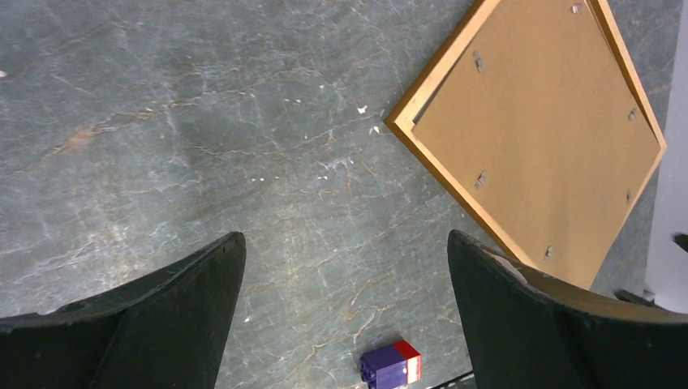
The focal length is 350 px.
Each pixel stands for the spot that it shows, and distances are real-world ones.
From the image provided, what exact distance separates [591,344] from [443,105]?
1.083 ft

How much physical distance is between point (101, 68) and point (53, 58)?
26mm

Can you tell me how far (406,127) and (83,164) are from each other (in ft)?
0.89

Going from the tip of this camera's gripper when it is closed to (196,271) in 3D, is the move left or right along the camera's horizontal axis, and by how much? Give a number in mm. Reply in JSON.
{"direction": "left", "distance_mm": 42}

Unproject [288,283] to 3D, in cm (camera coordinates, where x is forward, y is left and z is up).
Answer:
(33.8, 5.9, -8.4)

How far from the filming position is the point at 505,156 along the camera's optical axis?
414 millimetres

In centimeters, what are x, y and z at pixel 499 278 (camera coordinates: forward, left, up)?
(9.7, -4.2, -2.3)

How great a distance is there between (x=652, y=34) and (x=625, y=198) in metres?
0.26

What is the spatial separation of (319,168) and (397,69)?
0.422ft

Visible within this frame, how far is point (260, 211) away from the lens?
31.4 centimetres

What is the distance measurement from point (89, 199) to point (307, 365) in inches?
9.85

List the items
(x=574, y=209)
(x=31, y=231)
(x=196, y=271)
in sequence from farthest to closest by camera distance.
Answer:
(x=574, y=209) → (x=31, y=231) → (x=196, y=271)

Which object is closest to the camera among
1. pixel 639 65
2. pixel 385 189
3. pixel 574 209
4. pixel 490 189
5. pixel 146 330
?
pixel 146 330

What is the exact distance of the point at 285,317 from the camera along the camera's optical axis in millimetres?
343

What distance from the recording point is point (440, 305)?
432 mm

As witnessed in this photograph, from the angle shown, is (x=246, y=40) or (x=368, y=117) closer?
(x=246, y=40)

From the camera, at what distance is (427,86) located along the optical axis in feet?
1.15

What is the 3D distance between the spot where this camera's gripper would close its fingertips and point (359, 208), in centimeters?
21.1

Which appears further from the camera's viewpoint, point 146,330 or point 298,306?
point 298,306

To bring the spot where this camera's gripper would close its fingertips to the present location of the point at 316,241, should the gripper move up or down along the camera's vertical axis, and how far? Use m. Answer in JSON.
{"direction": "down", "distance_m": 0.026}

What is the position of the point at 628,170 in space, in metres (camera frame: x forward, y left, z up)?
(0.540, -0.433, 0.039)

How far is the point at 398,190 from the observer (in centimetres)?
37.7

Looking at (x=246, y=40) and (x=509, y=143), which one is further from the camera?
(x=509, y=143)

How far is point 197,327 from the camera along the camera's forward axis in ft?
0.33

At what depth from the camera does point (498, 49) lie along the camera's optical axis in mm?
397

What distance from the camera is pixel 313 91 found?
1.044 ft

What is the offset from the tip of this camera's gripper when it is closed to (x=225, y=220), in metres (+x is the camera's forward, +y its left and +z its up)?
(0.152, 0.105, -0.002)
